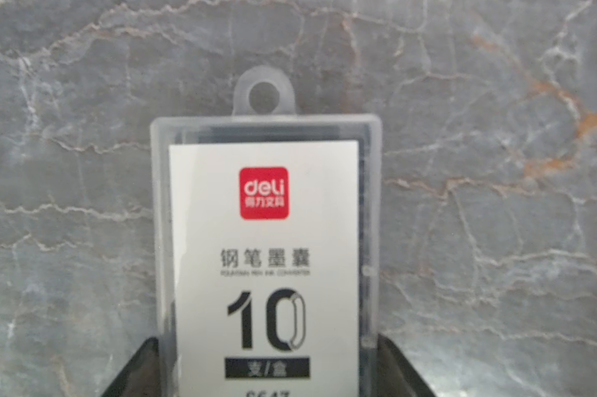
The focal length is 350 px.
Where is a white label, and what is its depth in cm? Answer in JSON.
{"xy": [263, 199], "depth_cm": 8.4}
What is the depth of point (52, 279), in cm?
9.9
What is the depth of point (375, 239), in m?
0.095
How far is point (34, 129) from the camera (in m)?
0.096
